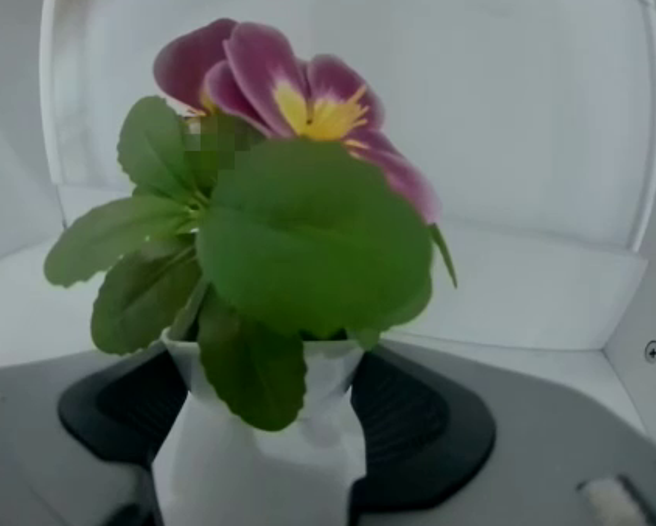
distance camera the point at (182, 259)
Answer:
0.060 m
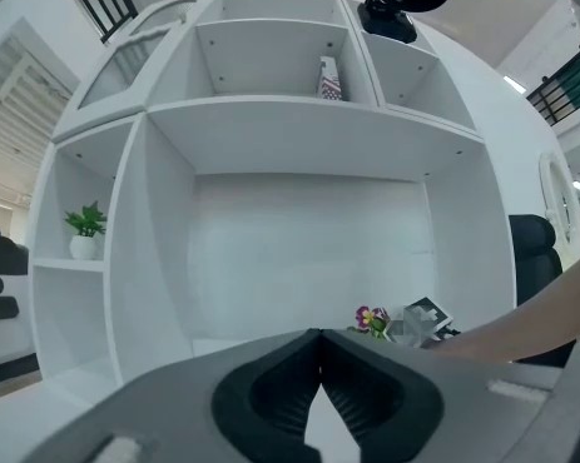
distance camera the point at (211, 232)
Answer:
0.526 m
